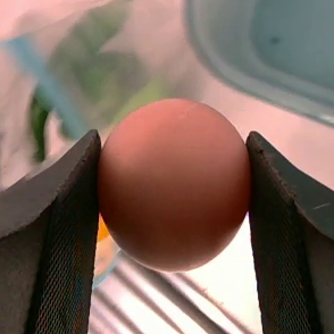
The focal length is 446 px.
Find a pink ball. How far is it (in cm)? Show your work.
Location: (174, 184)
Edges: (174, 99), (174, 272)
Apparent size = 272 - 99 = 173 px
True size ≈ 5.0 cm
Depth = focal length × true size / apparent size = 446 × 5.0 / 173 = 12.9 cm
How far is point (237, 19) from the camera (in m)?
0.402
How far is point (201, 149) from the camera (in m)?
0.123
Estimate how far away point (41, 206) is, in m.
0.095
